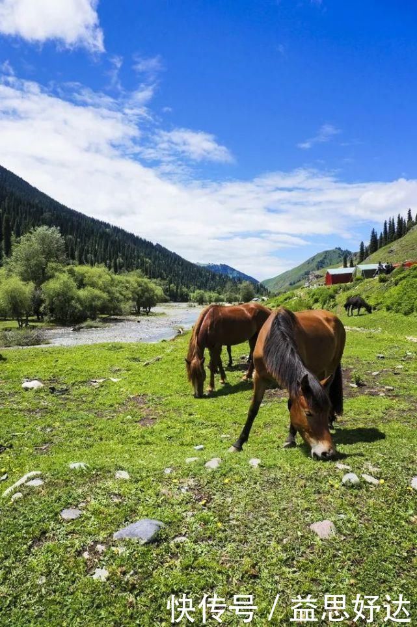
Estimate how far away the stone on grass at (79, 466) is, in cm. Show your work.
Endpoints: (68, 466), (88, 466)
True size ~ 32.5 cm
Size in the image = 88 - 68 = 20 px
Focal length ~ 340 px
Depth = focal length * true size / size in the image = 340 * 32.5 / 20 = 552.5 cm
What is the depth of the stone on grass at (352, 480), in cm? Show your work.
Endpoints: (341, 480), (360, 480)
True size ~ 25.4 cm
Size in the image = 360 - 341 = 19 px
Depth = focal length * true size / size in the image = 340 * 25.4 / 19 = 454.5 cm
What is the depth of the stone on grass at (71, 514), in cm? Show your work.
Endpoints: (60, 516), (81, 512)
True size ~ 27.4 cm
Size in the image = sqrt((81 - 60)**2 + (516 - 512)**2) = 21 px
Depth = focal length * true size / size in the image = 340 * 27.4 / 21 = 443.6 cm
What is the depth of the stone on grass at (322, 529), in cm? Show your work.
Endpoints: (310, 529), (335, 529)
True size ~ 28.7 cm
Size in the image = 335 - 310 = 25 px
Depth = focal length * true size / size in the image = 340 * 28.7 / 25 = 390.3 cm
